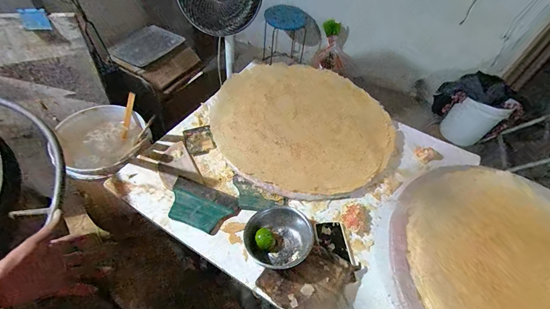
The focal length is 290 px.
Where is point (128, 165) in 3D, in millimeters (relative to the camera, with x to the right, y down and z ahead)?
(-431, 32, 836)

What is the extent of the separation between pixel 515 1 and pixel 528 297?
1663mm

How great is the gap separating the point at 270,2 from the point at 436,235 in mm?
2074

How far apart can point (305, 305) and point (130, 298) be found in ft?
2.536

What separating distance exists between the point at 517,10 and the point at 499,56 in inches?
10.35

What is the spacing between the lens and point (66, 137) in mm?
996

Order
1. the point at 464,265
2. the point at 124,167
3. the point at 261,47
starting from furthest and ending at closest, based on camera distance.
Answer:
the point at 261,47, the point at 124,167, the point at 464,265

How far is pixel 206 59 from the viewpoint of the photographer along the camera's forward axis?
151.3 centimetres

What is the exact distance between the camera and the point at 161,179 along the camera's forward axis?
81.8 centimetres

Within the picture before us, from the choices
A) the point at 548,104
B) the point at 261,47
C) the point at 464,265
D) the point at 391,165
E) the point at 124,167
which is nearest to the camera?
the point at 464,265

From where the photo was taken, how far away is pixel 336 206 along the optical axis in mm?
830

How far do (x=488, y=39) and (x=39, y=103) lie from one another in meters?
2.350

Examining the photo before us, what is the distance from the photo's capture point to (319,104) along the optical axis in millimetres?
1079

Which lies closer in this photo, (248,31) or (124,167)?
(124,167)

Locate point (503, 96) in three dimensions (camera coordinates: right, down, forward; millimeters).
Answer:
(1491, -380, 1884)

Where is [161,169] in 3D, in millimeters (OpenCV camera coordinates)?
(-338, 43, 841)

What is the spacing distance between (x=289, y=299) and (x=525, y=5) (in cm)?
200.6

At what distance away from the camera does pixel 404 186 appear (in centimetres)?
90.2

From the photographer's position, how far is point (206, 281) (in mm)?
1178

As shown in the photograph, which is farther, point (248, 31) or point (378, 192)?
point (248, 31)

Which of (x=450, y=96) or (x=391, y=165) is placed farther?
(x=450, y=96)

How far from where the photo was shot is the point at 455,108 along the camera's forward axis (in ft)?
6.593

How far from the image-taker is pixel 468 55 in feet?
6.174
